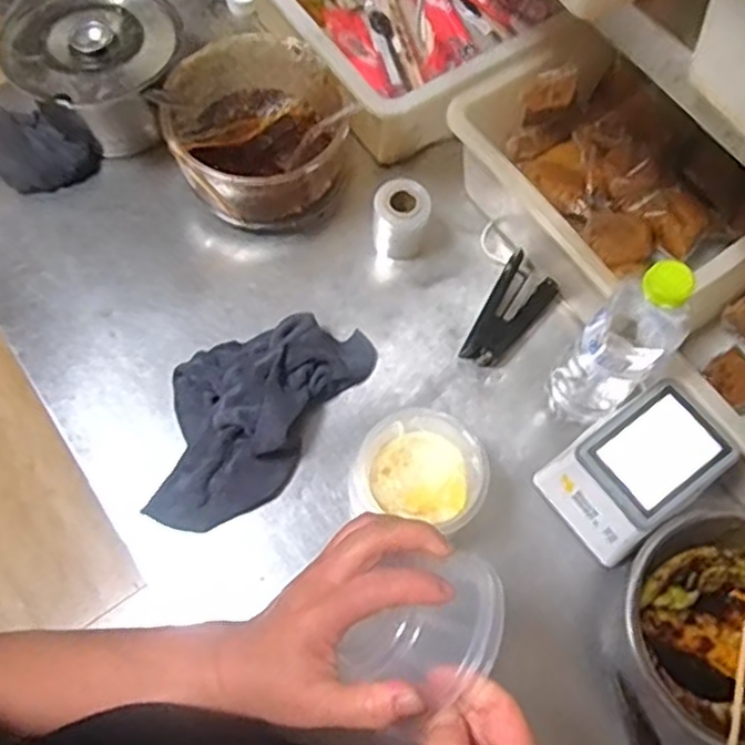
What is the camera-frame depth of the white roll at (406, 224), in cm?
74.4
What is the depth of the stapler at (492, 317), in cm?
72.5
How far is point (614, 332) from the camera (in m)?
0.58
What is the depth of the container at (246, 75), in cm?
75.1
